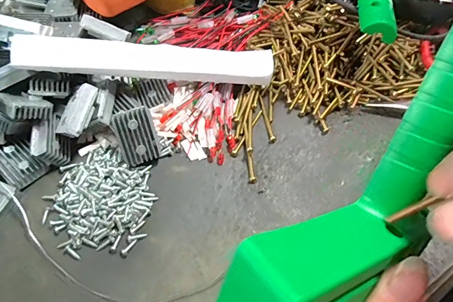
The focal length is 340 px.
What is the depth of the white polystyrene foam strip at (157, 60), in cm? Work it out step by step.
Edges: (10, 52), (273, 68)
Real span ≈ 23.7 cm
Apparent span = √((273 − 10)² + (68 − 52)²) = 263 px
Distance = focal length × real span / apparent span = 340 × 23.7 / 263 = 30.6 cm
